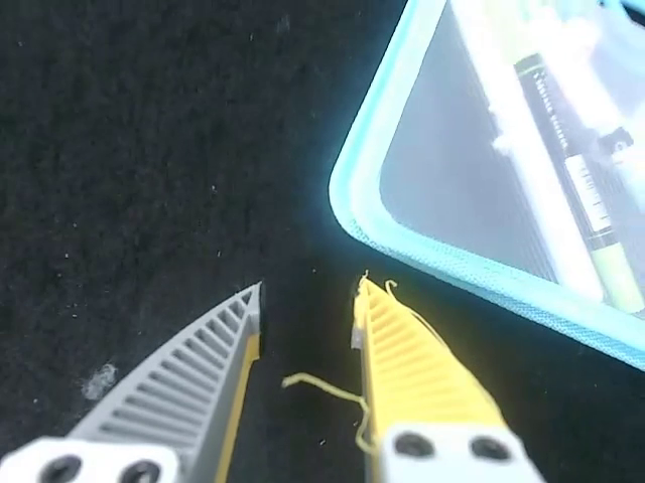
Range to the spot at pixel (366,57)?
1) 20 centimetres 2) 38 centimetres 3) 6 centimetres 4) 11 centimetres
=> 1)
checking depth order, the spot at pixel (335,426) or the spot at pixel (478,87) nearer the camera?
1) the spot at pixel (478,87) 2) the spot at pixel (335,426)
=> 2)
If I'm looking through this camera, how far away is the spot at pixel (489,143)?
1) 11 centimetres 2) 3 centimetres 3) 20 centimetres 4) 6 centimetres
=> 3)
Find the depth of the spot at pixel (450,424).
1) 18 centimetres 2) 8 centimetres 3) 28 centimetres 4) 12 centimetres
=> 2)
